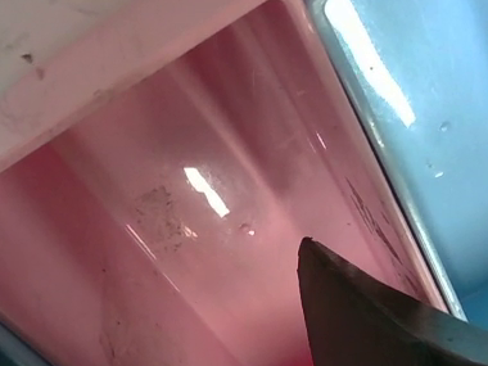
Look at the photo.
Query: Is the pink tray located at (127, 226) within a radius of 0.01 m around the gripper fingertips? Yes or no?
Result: no
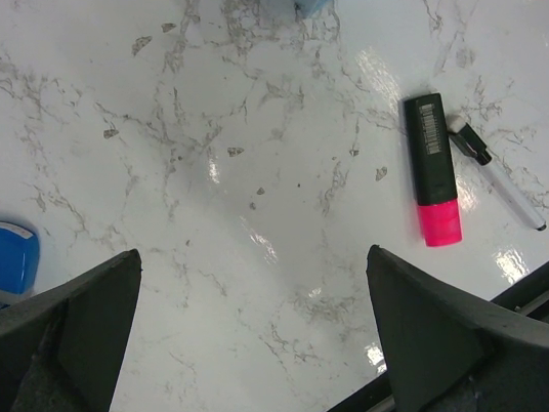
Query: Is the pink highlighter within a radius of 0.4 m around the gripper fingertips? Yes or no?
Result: yes
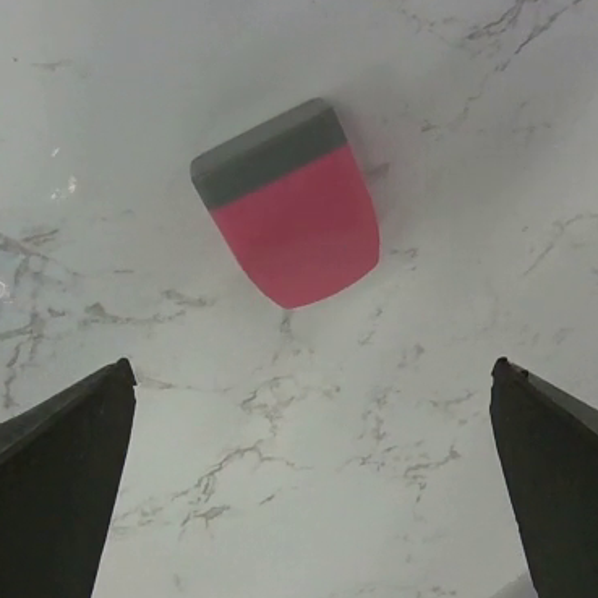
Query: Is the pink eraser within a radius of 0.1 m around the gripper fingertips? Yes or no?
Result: yes
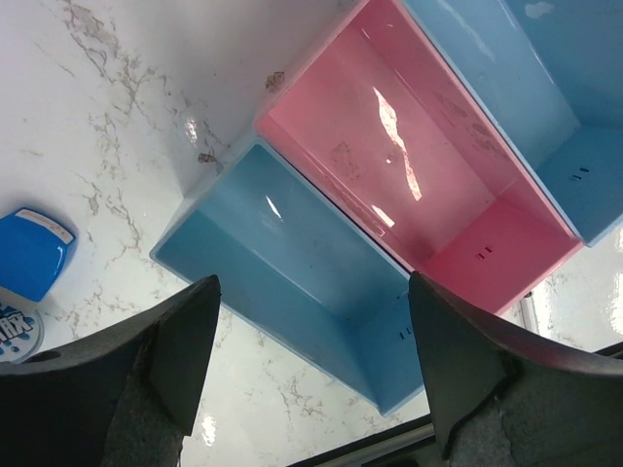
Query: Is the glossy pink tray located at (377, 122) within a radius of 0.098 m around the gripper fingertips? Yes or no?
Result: no
